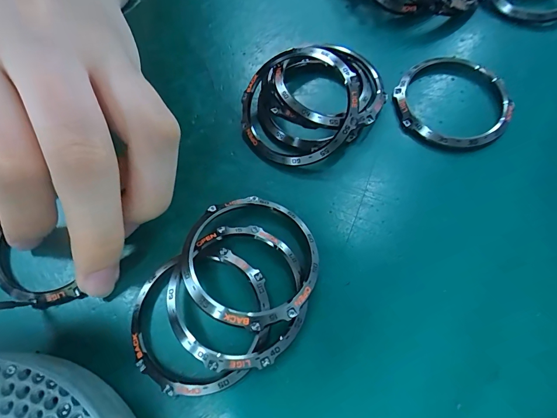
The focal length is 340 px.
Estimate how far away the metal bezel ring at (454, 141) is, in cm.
14.4
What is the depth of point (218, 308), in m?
0.115
